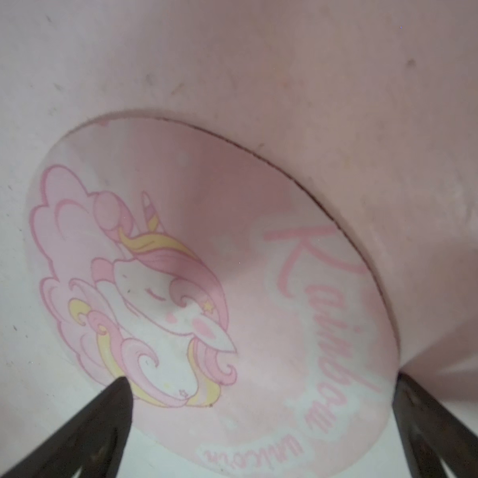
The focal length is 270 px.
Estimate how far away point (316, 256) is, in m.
0.084
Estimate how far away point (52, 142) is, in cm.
10.5
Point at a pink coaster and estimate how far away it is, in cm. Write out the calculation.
Pixel: (209, 291)
Edge pixels: (61, 141), (360, 456)
Apparent size = sqrt((360 - 61)^2 + (456 - 141)^2) = 434 px
True size ≈ 16.9 cm
Distance from the camera = focal length * true size / apparent size = 270 * 16.9 / 434 = 10.5 cm
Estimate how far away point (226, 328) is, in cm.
10.9
